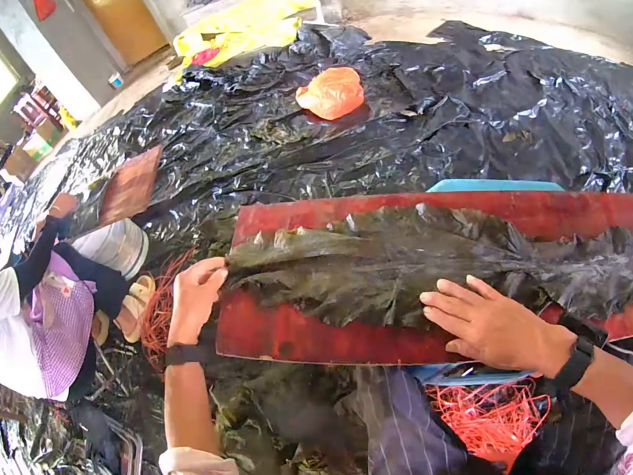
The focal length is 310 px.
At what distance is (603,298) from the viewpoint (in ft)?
0.957

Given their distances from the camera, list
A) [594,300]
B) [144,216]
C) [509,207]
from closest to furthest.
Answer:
[594,300] < [509,207] < [144,216]

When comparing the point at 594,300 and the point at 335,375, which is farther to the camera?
the point at 335,375

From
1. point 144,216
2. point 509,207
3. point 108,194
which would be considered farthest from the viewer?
point 144,216

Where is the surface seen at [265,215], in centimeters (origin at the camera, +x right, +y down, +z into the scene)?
(-8.4, -3.7, 50.5)

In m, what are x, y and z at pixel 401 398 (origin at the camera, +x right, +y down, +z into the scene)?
(0.124, 0.242, 0.407)

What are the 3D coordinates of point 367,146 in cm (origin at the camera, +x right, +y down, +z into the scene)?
(18.4, -34.1, 110.7)

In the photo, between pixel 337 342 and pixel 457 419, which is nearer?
pixel 337 342

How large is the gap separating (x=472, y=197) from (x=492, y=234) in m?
0.072

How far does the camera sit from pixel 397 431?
1.225 ft

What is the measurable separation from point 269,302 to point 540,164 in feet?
3.513

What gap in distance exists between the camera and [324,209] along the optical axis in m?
0.475

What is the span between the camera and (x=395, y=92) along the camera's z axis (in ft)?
3.889

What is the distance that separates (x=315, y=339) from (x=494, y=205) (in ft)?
1.074

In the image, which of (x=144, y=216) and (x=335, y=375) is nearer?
(x=335, y=375)

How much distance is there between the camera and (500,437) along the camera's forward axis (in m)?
0.561

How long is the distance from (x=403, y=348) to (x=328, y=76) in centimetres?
113.6

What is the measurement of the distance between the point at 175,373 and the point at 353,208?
13.70 inches

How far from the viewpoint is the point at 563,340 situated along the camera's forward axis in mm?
224

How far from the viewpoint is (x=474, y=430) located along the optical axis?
583mm

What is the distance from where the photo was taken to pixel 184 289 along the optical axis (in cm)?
40.6

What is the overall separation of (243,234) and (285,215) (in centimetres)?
7.7

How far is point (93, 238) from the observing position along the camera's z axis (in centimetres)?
89.3
